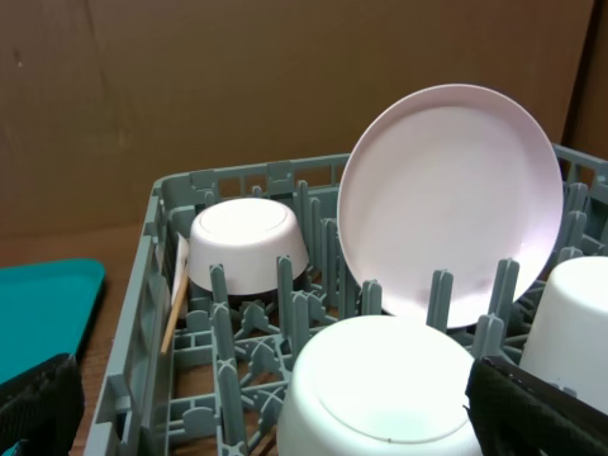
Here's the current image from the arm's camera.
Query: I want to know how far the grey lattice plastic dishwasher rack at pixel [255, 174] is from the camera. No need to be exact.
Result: approx. 50 cm
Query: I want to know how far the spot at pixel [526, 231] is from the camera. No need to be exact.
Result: approx. 34 cm
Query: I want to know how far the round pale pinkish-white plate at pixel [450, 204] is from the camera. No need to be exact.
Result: approx. 33 cm
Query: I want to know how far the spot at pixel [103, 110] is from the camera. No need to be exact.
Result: approx. 53 cm
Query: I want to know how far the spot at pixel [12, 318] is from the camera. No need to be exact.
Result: approx. 41 cm
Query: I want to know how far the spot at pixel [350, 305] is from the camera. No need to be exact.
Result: approx. 35 cm
